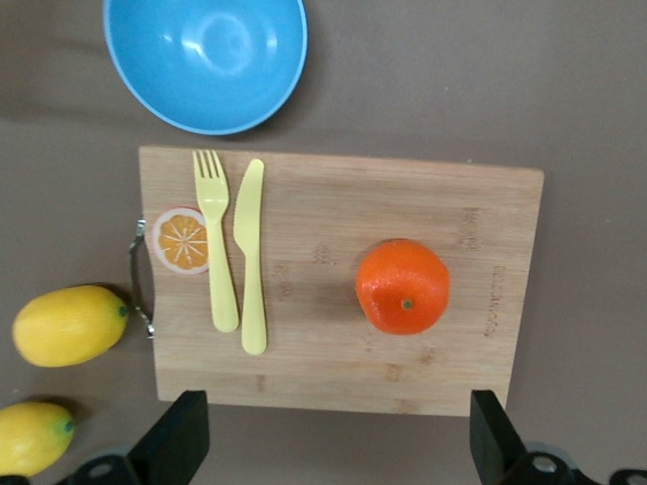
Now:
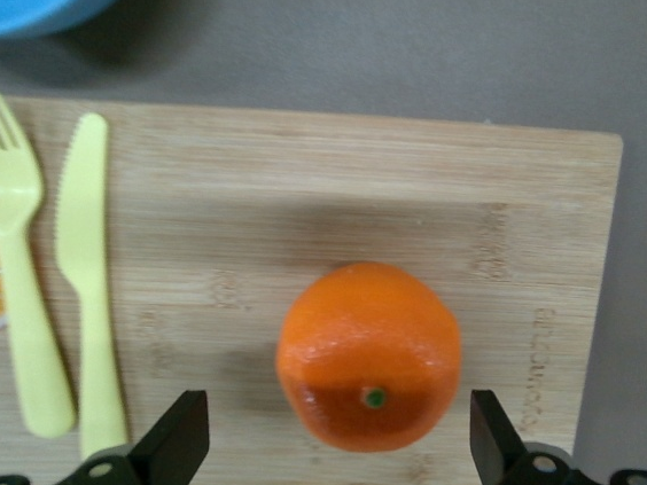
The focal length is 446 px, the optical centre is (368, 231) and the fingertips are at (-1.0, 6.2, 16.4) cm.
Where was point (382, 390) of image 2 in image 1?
[411, 301]
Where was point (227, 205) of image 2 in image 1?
[325, 207]
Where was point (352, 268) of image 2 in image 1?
[394, 242]
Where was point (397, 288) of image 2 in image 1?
[418, 253]
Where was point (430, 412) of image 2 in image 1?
[434, 314]
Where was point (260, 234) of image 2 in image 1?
[343, 223]
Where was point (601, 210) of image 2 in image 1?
[531, 212]
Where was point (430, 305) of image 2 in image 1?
[435, 261]
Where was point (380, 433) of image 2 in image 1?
[409, 323]
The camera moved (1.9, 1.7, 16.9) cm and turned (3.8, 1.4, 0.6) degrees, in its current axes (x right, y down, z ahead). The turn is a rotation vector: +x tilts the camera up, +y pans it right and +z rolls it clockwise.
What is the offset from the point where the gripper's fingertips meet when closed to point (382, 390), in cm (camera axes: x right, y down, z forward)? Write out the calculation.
Match in image 1: (411, 301)
Lens distortion: small
Corrected for the turn = (411, 301) rotated by (-3.8, -1.4, -0.6) degrees = (401, 331)
Parallax in y = 331 − 390 = -59 px
Pixels from centre = 331 − 231 = 100 px
Depth = (focal length × move down − pixels from centre × move ahead) ÷ parallax = (446 × 1.7 − 100 × 16.9) ÷ (-59) = (758.2 − 1690) ÷ (-59) = -931.8 ÷ (-59) = 15.8 cm
Right of the camera = (x − centre x) × depth ÷ focal length = (382 − 368) × 15.8 ÷ 446 = 0.5 cm
Down from the camera = (y − centre y) × depth ÷ focal length = (390 − 231) × 15.8 ÷ 446 = 5.6 cm
Offset = (right, down, depth) − fingertips = (0.5, 5.6, 15.8) − (-1.0, 6.2, 16.4) = (1.5, -0.6, -0.6) cm
Would the fingertips close on that exact spot? yes
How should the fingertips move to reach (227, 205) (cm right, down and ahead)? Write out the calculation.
Match in image 1: (325, 207)
Lens distortion: small
Corrected for the turn = (325, 207) rotated by (-3.8, -1.4, -0.6) degrees = (314, 237)
Parallax in x = 314 − 227 = 87 px
Pixels from centre = 314 − 368 = -54 px
Depth = (focal length × move right − pixels from centre × move ahead) ÷ parallax = (446 × 1.9 − (-54) × 16.9) ÷ 87 = (847.4 − (-912.6)) ÷ 87 = 1760 ÷ 87 = 20.2 cm
Right of the camera = (x − centre x) × depth ÷ focal length = (227 − 368) × 20.2 ÷ 446 = -6.4 cm
Down from the camera = (y − centre y) × depth ÷ focal length = (205 − 231) × 20.2 ÷ 446 = -1.2 cm
Offset = (right, down, depth) − fingertips = (-6.4, -1.2, 20.2) − (-1.0, 6.2, 16.4) = (-5.4, -7.4, 3.8) cm
Would the fingertips close on that exact spot? no
